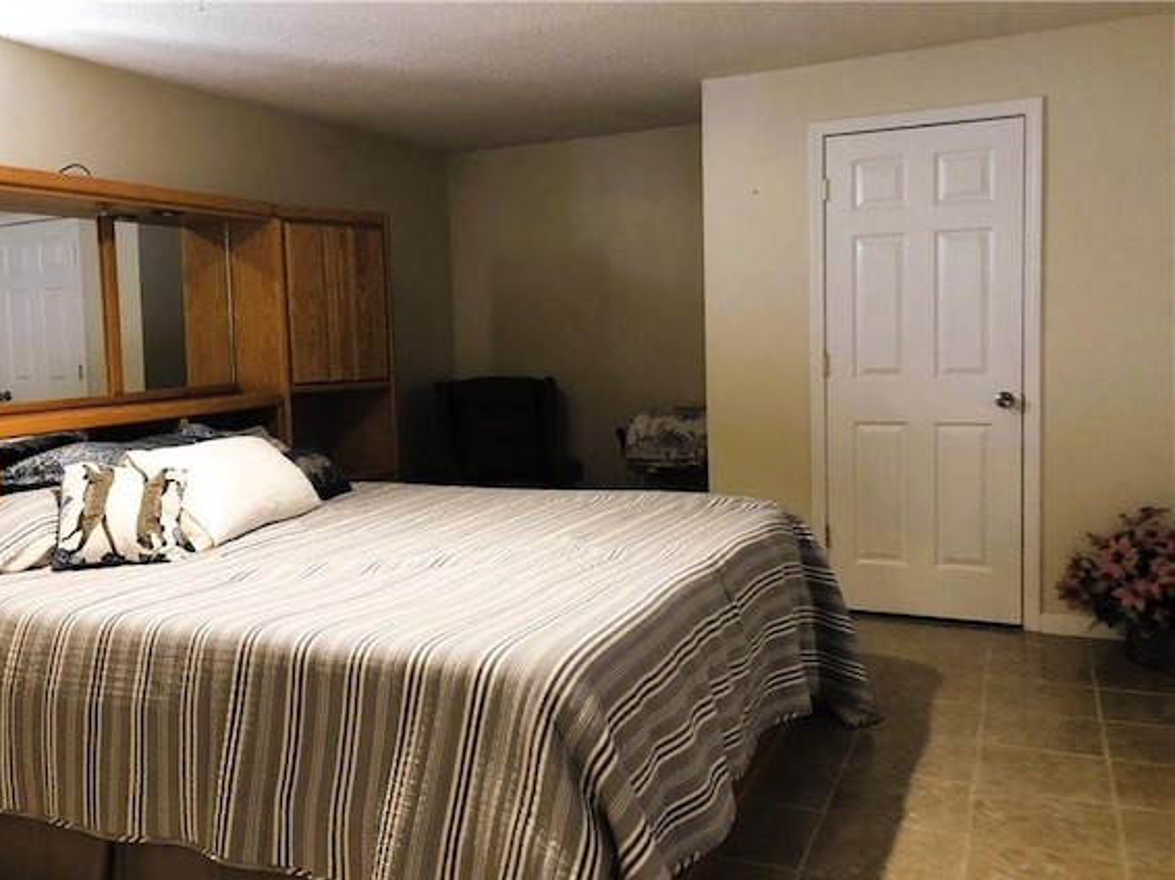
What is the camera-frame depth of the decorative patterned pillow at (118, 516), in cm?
276.0
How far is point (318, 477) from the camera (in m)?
3.73
